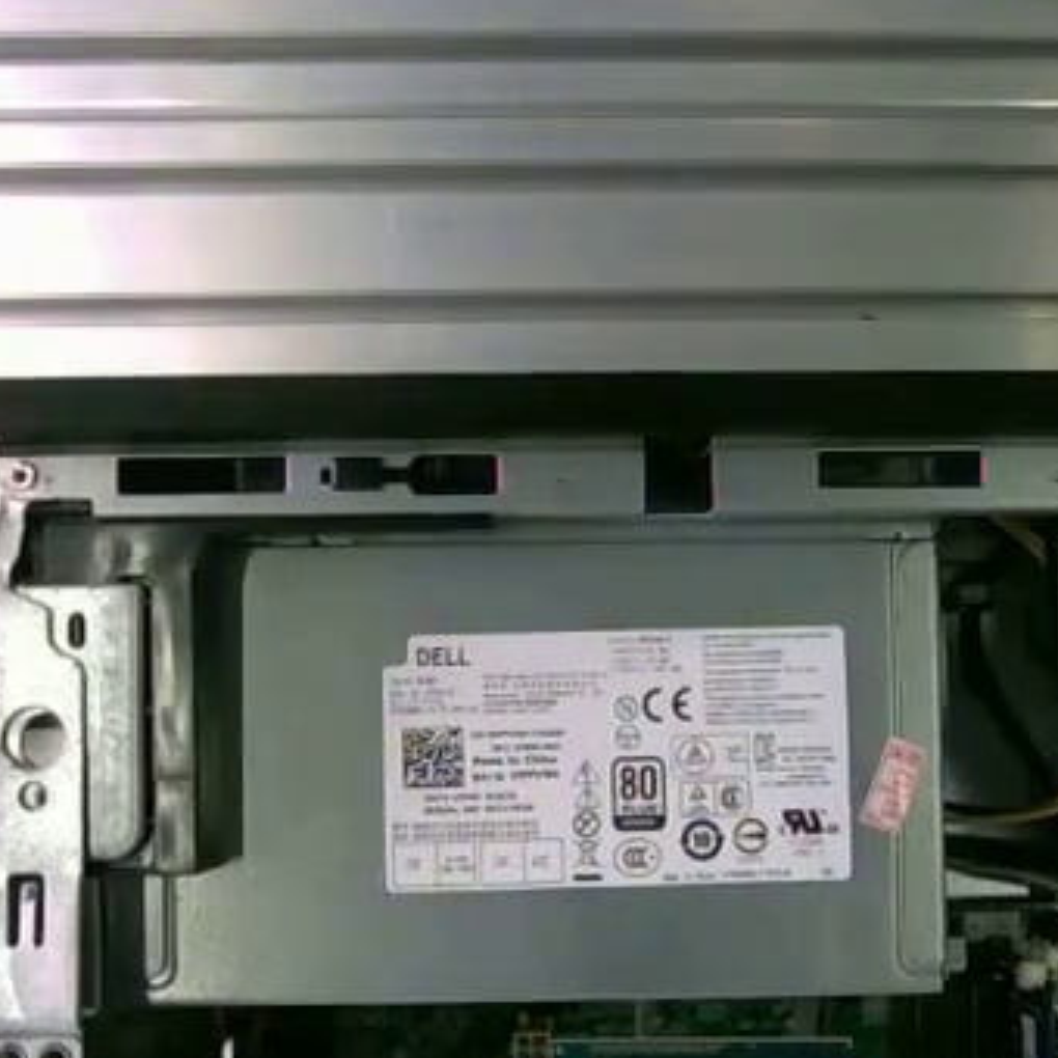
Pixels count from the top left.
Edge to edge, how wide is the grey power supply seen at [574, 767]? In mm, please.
Measured across, the grey power supply seen at [574, 767] comes to 77 mm.
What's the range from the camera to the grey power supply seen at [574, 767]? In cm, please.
From where the picture was taken, the grey power supply seen at [574, 767] is about 20.6 cm away.
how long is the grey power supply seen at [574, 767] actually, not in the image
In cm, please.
In real life, the grey power supply seen at [574, 767] is about 11.6 cm long.
